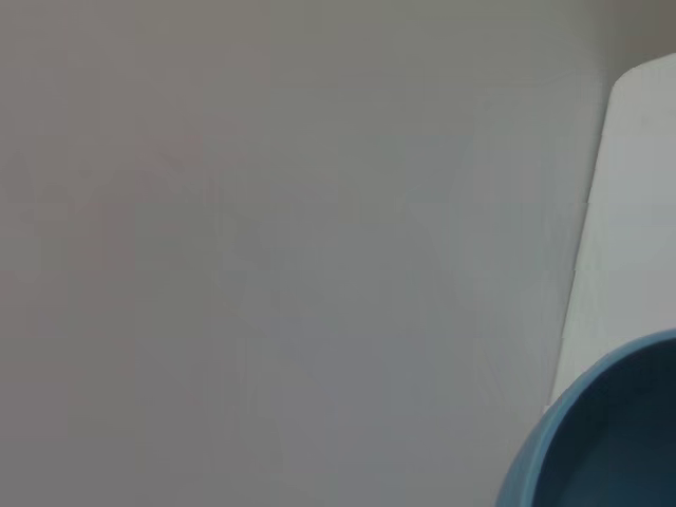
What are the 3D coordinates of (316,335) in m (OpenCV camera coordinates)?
(-0.007, 0.039, 0.316)

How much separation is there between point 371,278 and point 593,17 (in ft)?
1.352

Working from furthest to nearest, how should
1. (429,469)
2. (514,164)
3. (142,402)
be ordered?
(514,164)
(429,469)
(142,402)

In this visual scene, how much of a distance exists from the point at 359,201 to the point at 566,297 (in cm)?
23.1

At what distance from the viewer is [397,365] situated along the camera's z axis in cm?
35.2

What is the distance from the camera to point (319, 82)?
0.341 meters

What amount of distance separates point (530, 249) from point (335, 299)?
0.677 feet

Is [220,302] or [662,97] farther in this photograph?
[662,97]

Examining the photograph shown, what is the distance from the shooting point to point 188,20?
11.45 inches

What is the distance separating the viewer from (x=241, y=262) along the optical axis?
294mm

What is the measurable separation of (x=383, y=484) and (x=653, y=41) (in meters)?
0.568

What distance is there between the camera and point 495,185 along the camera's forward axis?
17.85 inches

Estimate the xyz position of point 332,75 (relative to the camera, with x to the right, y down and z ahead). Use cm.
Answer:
(0.1, -9.8, 34.8)

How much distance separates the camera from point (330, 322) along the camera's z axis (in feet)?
1.062

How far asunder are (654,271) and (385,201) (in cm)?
23.2

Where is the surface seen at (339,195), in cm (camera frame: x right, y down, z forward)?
(0.5, -3.2, 34.2)

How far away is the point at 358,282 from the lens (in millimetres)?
342

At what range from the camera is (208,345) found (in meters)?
0.277

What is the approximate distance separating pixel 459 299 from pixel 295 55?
7.02 inches

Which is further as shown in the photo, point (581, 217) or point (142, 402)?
point (581, 217)

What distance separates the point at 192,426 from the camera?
27.0cm

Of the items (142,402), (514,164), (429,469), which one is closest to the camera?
(142,402)

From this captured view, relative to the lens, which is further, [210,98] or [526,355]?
[526,355]
